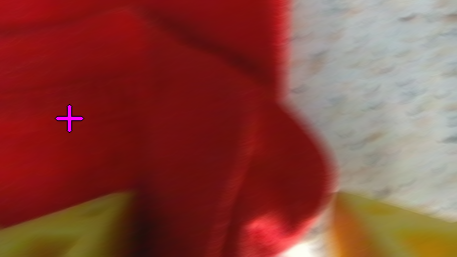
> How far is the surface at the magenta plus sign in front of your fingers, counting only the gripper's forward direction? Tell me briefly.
Approx. 2.0 centimeters.
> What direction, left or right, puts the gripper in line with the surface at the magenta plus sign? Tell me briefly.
That's left.
